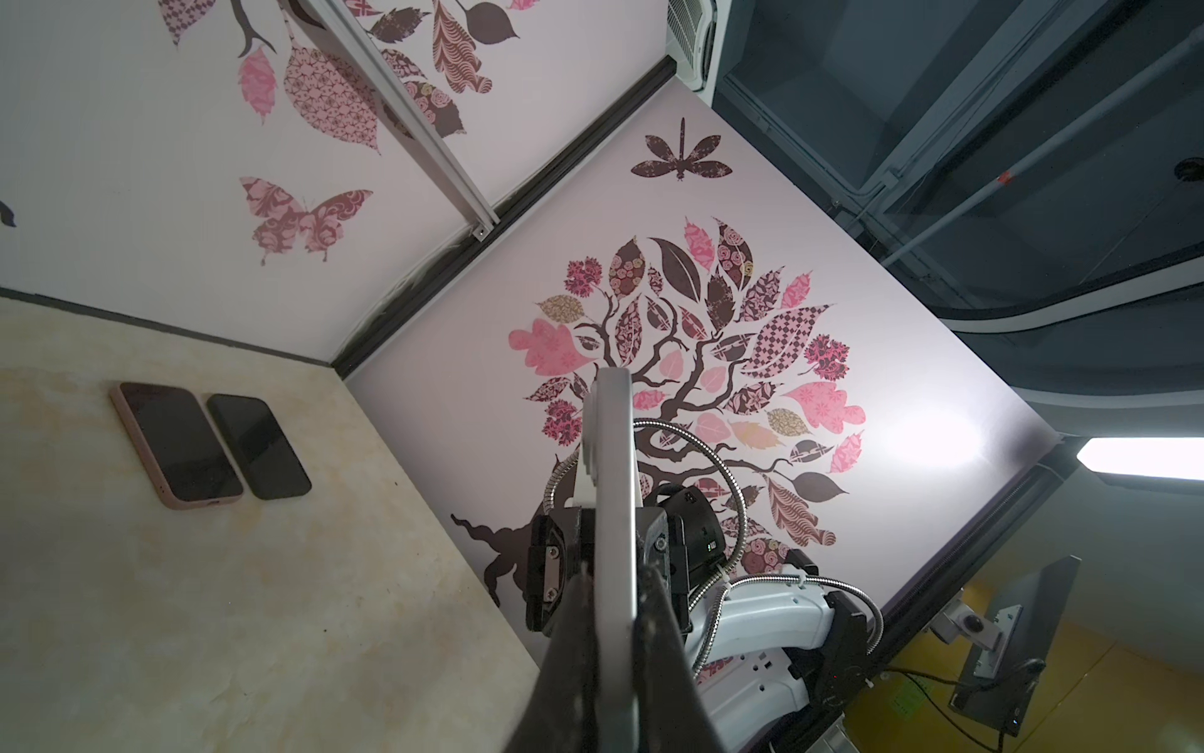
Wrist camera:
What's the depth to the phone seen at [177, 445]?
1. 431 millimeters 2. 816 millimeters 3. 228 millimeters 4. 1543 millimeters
1. 431 millimeters
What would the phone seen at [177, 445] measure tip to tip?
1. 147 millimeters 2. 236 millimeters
1. 147 millimeters
